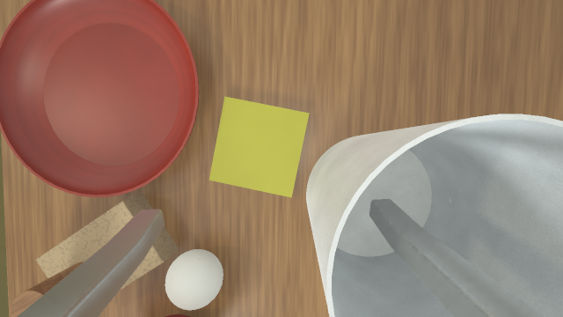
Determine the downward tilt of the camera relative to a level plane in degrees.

86

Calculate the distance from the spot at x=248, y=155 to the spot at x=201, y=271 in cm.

9

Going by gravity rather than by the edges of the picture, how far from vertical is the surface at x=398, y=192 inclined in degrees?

90

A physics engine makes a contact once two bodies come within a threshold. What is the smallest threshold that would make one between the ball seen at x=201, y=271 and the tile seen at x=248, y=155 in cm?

5

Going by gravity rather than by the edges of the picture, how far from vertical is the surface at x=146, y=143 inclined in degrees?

90

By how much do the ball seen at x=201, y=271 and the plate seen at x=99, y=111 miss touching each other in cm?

6

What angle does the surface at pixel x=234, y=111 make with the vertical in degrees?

90

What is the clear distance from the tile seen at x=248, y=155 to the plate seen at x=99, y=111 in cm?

2

